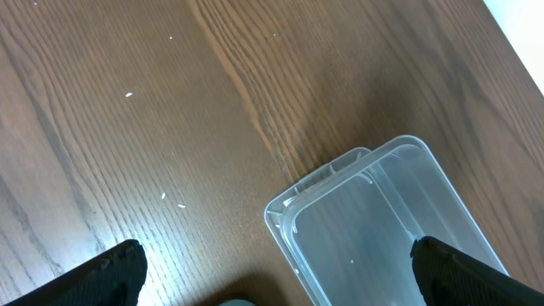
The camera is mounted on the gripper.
**Question:** What depth does the camera see the point at (434, 119) at in inches?
**Answer:** 13.9 inches

**Question:** Distance, the point at (199, 266) to the point at (384, 241) in inches?
**Answer:** 7.9 inches

**Question:** Is the point at (199, 266) nearer than 30 inches to the camera or not?
**Answer:** yep

**Question:** the camera and the point at (399, 19) less than 30 inches apart?
**Answer:** yep

**Question:** What is the direct line distance between the point at (434, 119) and the point at (407, 287) in inches?
**Answer:** 7.9 inches

